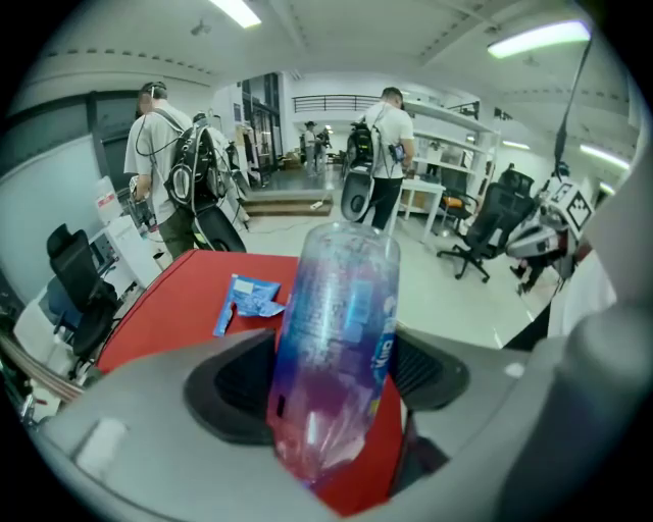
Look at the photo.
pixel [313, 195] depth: 2.78 m
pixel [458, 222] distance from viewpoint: 1.35 m
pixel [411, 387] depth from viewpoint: 0.06 m
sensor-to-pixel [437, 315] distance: 1.06 m
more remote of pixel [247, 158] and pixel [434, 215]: pixel [247, 158]
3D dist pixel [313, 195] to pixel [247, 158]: 2.02 m
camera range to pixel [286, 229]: 2.13 m
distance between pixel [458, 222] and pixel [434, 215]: 0.34 m
